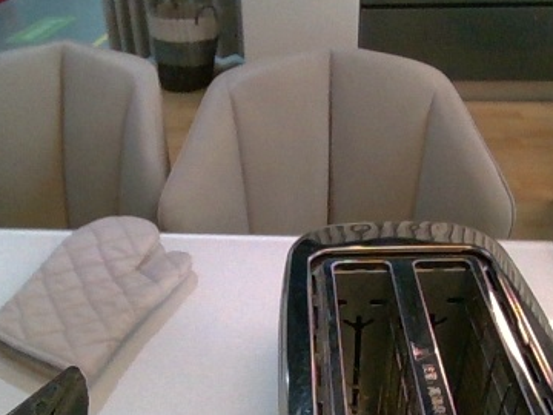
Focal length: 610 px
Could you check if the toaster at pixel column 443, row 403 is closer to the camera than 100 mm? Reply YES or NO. NO
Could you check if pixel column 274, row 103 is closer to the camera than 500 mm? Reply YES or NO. NO
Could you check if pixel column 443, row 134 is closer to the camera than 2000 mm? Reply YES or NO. YES
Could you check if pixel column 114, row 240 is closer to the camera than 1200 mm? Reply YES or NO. YES
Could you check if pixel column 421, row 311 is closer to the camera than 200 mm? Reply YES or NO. NO
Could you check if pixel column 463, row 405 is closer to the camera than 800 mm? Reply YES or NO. YES
